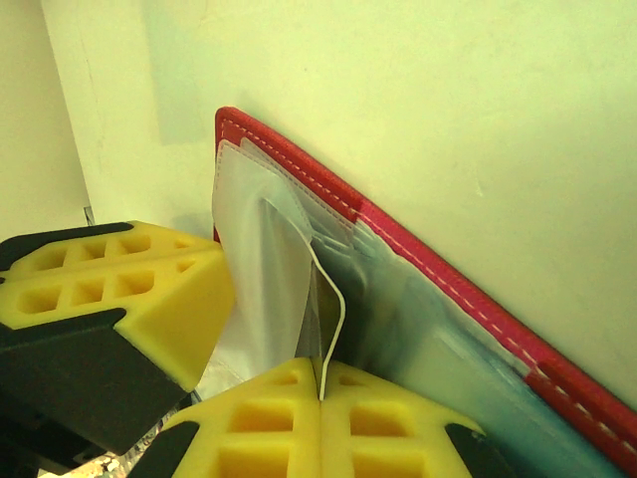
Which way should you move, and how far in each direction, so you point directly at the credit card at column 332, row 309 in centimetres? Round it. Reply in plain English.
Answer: The move is 0 cm right and 2 cm up.
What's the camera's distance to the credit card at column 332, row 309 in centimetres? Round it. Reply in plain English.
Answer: 9 cm.
